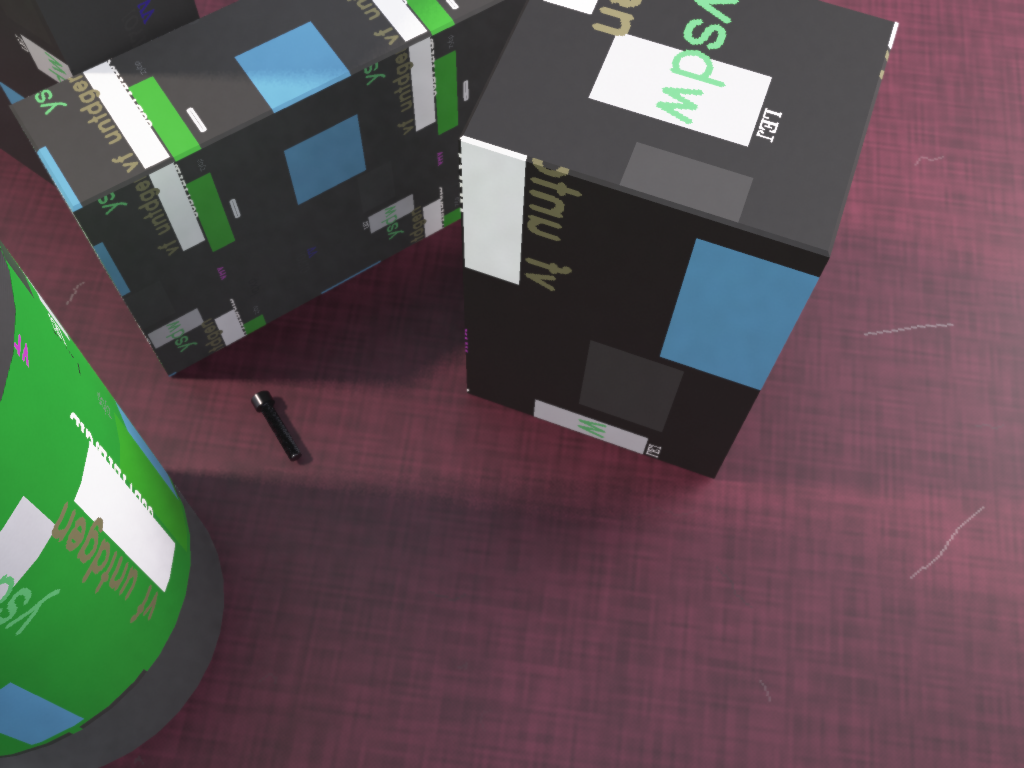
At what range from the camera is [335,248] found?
0.340 meters

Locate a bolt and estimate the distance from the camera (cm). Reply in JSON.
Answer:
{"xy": [275, 423], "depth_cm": 33.2}

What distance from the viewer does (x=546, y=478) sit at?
13.05 inches

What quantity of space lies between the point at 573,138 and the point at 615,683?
153 mm

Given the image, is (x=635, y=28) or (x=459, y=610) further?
(x=459, y=610)

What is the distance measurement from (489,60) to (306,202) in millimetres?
64

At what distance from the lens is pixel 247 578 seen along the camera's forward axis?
0.316 m

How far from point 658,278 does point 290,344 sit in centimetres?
14.3

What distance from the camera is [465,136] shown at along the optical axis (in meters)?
0.230

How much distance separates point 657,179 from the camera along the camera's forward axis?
226 mm

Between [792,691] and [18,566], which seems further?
[792,691]

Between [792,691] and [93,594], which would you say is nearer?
[93,594]

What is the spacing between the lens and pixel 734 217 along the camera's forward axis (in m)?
0.223

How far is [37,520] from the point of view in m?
0.190

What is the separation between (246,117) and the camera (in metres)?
0.274

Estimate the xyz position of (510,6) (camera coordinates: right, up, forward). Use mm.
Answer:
(0, 100, 297)

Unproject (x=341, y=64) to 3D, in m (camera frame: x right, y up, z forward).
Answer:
(-0.043, 0.080, 0.282)

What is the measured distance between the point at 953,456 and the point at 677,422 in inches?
3.67
